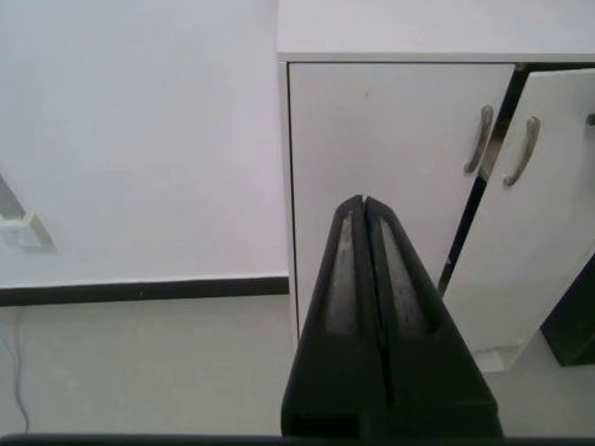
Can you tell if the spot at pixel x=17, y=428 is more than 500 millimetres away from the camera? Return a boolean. true
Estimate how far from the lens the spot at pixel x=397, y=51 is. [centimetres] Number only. 41.1
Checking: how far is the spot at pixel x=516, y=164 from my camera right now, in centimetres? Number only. 52.3
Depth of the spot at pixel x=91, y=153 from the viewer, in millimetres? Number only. 832
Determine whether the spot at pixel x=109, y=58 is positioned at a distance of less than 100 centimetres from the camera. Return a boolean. true
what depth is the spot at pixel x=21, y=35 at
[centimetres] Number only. 68.3
